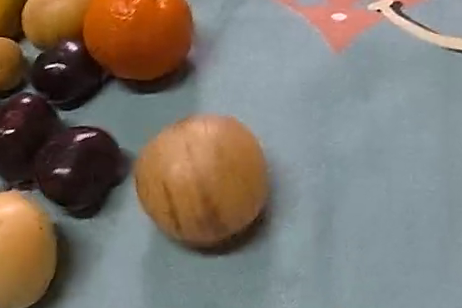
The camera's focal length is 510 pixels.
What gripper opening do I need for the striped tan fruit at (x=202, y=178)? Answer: 40 millimetres.
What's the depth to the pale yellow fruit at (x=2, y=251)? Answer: 150 millimetres.
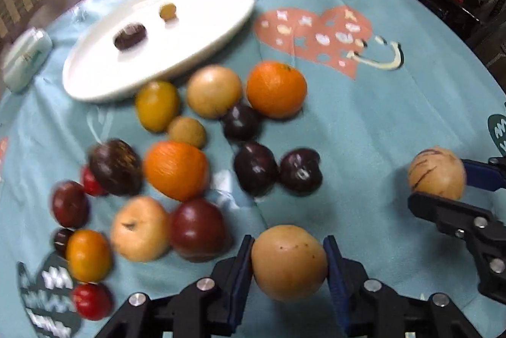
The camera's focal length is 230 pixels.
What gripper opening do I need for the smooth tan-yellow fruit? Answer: 33 millimetres.
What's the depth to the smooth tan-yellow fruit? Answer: 92 millimetres.
